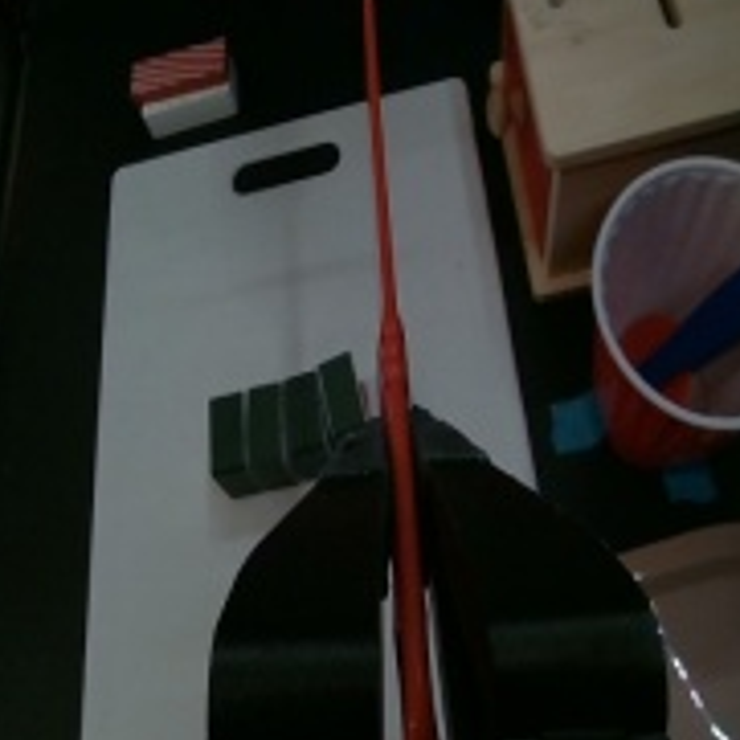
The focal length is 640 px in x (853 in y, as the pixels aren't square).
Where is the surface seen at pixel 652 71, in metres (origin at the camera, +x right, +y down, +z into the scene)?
(0.142, -0.113, 0.321)

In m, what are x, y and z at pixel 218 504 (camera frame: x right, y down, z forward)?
(-0.094, 0.063, 0.396)

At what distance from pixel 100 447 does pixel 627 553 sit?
0.330 meters

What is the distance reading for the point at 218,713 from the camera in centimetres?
7.1

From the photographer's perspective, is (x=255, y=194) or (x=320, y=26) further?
(x=320, y=26)

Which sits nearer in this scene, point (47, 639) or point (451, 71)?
point (47, 639)

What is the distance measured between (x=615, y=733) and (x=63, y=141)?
56.3cm

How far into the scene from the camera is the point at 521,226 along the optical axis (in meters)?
0.429

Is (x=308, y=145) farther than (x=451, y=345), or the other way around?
(x=308, y=145)

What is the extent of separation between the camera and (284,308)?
437 millimetres

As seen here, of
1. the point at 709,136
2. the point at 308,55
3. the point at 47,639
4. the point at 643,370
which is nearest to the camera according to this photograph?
the point at 709,136

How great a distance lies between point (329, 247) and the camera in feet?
1.471

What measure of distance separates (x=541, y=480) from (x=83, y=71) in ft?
1.514

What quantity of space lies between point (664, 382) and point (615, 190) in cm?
8.2

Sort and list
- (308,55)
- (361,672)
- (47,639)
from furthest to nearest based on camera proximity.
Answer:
(308,55) > (47,639) > (361,672)

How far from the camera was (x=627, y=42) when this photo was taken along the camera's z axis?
12.96 inches

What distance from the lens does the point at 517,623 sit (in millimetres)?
74

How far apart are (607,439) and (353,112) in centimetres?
25.9

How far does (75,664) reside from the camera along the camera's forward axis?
377 mm

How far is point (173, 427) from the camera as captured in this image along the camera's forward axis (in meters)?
0.419

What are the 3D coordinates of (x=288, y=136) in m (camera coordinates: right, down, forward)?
(-0.062, -0.133, 0.489)

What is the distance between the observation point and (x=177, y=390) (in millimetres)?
429

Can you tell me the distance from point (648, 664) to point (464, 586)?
23 millimetres
